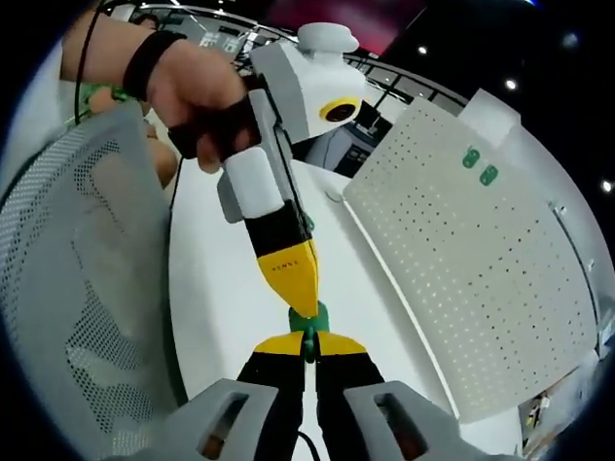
Point (357, 90) or the white perforated mounting plate @ (463, 249): which one is farther away from the camera? It would be the white perforated mounting plate @ (463, 249).
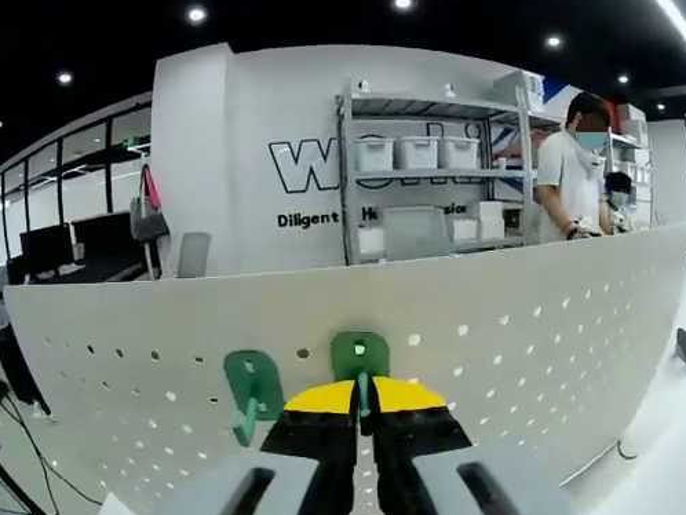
The person @ (576, 175) or the green hook @ (360, 358): which one is farther away from the camera? It would be the person.
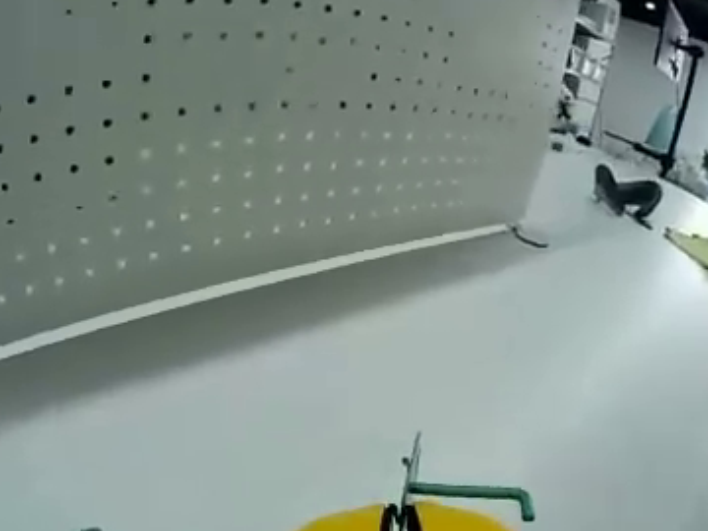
Point (130, 425) or point (191, 366): which one is farther away from the camera? It would be point (191, 366).
